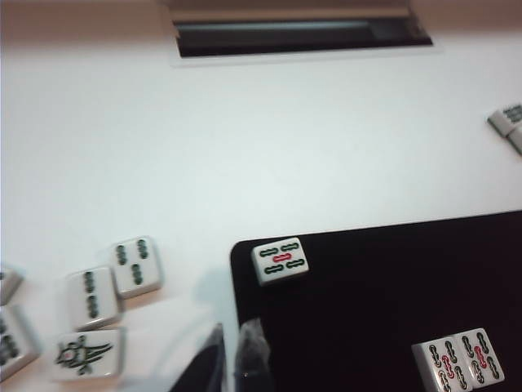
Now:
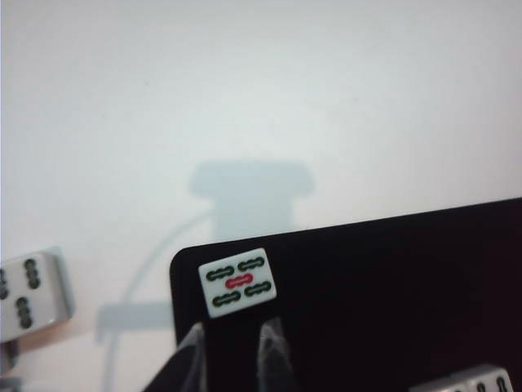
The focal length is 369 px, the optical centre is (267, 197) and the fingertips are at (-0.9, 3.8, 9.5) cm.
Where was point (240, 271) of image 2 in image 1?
[282, 251]
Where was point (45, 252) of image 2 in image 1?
[148, 237]
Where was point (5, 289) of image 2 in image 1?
[124, 258]
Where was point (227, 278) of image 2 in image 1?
[273, 255]
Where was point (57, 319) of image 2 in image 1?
[158, 280]
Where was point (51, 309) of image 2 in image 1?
[155, 273]
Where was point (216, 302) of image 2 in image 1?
[267, 271]
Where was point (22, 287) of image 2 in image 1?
[135, 257]
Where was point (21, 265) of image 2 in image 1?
[135, 242]
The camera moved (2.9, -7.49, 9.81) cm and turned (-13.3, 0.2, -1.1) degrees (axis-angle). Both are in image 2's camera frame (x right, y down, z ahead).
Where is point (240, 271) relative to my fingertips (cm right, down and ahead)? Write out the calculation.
In image 1: (282, 251)
Lens distortion: small
With the camera's turn undone = (282, 251) rotated by (13.3, -0.2, 1.1) degrees = (280, 165)
Disparity in y = 165 − 271 = -106 px
Pixels from centre = 165 − 197 = -32 px
Depth = (focal length × move down − pixels from centre × move ahead) / disparity = (369 × (-7.49) − (-32) × 9.81) / (-106) = (-2763.81 − (-313.92)) / (-106) = -2449.89 / (-106) = 23.1 cm
Right of the camera = (x − centre x) × depth / focal length = (240 − 267) × 23.1 / 369 = -1.7 cm
Down from the camera = (y − centre y) × depth / focal length = (271 − 197) × 23.1 / 369 = 4.6 cm
Offset = (right, down, depth) − fingertips = (-1.7, 4.6, 23.1) − (-0.9, 3.8, 9.5) = (-0.8, 0.8, 13.6) cm
Between the fingers? no
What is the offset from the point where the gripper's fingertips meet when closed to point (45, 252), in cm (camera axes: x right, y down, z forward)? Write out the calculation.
In image 1: (148, 237)
Lens distortion: small
With the camera's turn undone = (148, 237) rotated by (13.3, -0.2, 1.1) degrees = (146, 149)
Disparity in y = 149 − 252 = -103 px
Pixels from centre = 149 − 197 = -48 px
Depth = (focal length × move down − pixels from centre × move ahead) / disparity = (369 × (-7.49) − (-48) × 9.81) / (-103) = (-2763.81 − (-470.88)) / (-103) = -2292.93 / (-103) = 22.3 cm
Right of the camera = (x − centre x) × depth / focal length = (45 − 267) × 22.3 / 369 = -13.4 cm
Down from the camera = (y − centre y) × depth / focal length = (252 − 197) × 22.3 / 369 = 3.3 cm
Offset = (right, down, depth) − fingertips = (-13.4, 3.3, 22.3) − (-0.9, 3.8, 9.5) = (-12.5, -0.5, 12.8) cm
Between the fingers? no
